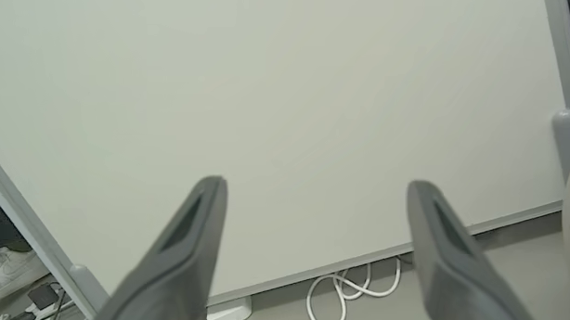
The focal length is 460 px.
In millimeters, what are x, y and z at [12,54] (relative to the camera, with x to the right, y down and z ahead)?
(-445, -173, 774)

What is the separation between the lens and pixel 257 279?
2.999ft

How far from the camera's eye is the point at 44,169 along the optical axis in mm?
870

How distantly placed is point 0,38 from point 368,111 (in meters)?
0.605

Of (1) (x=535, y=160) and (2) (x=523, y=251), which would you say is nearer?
(1) (x=535, y=160)

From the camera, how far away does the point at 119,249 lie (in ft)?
3.058

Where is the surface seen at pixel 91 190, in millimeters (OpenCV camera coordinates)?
(-360, 58, 875)

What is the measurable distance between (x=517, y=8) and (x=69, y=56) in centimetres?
69.2

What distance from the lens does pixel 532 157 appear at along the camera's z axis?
0.717 meters

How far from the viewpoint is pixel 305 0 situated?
663 mm

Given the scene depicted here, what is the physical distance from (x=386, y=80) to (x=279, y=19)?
7.31 inches

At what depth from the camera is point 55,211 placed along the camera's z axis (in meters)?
0.911

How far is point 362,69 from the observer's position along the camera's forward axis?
2.279ft

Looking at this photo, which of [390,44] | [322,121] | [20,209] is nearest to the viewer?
[390,44]

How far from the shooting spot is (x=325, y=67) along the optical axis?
702 mm

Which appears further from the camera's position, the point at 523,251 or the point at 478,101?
the point at 523,251

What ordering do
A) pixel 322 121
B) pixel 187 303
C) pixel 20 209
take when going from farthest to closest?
1. pixel 20 209
2. pixel 322 121
3. pixel 187 303

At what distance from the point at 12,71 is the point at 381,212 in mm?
670

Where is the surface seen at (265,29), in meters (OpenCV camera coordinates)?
(-0.029, -0.196, 0.691)

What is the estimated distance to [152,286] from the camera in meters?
0.079

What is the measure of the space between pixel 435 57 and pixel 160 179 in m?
0.517

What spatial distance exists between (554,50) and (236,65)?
0.480 meters

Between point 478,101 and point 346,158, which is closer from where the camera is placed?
point 478,101
